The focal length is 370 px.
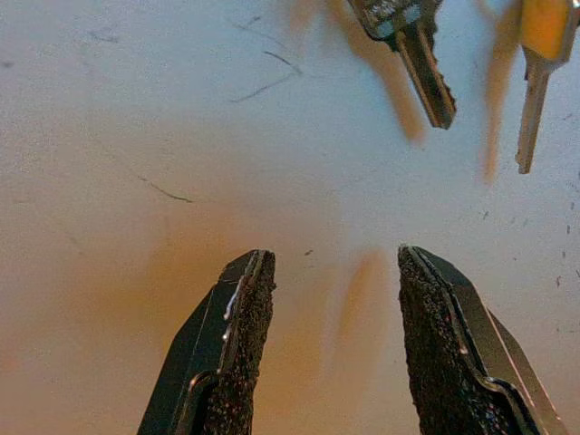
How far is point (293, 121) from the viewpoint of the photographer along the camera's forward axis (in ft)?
0.34

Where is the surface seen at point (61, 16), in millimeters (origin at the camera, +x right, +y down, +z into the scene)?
(-53, -46, 85)

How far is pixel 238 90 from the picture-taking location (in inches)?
3.86

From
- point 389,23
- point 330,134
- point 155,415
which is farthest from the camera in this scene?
point 330,134

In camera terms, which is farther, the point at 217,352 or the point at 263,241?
the point at 263,241

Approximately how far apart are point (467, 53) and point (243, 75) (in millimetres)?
62

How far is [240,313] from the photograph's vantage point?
81 mm

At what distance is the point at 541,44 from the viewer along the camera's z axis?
0.304 feet

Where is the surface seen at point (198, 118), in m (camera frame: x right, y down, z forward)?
(-0.025, -0.027, 0.099)

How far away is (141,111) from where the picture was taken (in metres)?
0.10

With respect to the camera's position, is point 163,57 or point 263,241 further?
point 263,241

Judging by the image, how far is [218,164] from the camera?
0.11m

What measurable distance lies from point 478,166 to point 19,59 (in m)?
0.13

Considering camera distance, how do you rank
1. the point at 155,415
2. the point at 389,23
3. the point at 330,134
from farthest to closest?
the point at 330,134
the point at 389,23
the point at 155,415

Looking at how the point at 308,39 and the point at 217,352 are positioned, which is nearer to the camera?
the point at 217,352

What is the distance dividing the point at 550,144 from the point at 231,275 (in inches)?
4.26

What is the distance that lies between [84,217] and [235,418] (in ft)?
0.23

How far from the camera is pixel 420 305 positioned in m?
0.09

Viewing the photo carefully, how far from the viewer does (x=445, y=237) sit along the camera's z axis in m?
0.13

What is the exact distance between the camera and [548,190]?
12.8 cm

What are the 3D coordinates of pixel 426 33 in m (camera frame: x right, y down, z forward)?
(0.032, -0.045, 0.088)

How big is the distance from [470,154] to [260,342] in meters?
0.09

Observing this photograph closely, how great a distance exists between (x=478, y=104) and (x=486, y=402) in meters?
0.08
